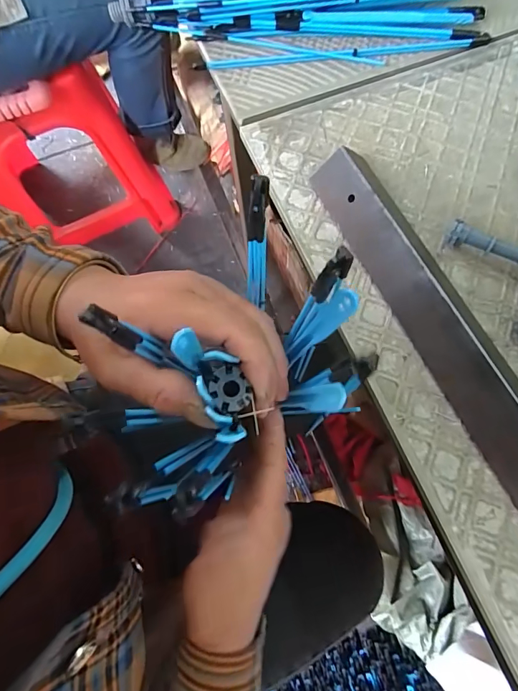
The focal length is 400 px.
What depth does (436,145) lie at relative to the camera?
1.025 feet

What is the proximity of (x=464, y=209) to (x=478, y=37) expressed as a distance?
174mm

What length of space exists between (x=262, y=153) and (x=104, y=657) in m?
0.330

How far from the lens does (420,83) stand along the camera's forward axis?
33.0cm

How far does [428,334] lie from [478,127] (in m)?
0.194

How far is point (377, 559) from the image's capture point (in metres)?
0.499

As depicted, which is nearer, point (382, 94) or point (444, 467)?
point (444, 467)

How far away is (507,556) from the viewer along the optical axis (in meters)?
0.232

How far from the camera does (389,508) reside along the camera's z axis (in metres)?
0.856

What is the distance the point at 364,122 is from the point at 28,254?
27.1cm

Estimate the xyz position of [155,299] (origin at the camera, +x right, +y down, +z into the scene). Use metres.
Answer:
(-0.049, -0.023, 0.194)

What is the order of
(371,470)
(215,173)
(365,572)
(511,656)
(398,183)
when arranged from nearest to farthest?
1. (511,656)
2. (398,183)
3. (365,572)
4. (371,470)
5. (215,173)

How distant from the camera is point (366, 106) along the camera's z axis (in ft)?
1.067

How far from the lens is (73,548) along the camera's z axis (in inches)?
9.62

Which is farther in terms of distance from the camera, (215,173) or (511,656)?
(215,173)

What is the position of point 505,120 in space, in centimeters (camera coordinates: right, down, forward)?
(20.7, -18.8, 31.7)

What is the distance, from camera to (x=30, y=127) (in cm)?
77.3

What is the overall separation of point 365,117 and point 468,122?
86mm

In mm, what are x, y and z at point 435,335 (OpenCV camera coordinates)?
(118, -8, 260)

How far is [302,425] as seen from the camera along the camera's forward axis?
999mm

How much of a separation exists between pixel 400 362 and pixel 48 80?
824mm

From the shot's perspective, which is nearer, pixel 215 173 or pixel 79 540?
pixel 79 540

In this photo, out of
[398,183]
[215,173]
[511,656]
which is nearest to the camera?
[511,656]
